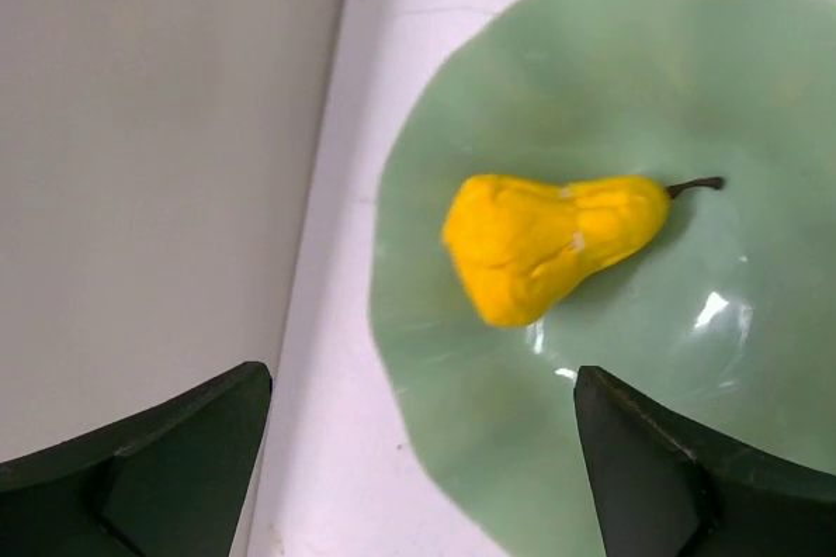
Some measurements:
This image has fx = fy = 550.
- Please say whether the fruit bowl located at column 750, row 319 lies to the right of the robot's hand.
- yes
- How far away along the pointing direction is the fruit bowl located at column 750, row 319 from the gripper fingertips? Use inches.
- 2.0 in
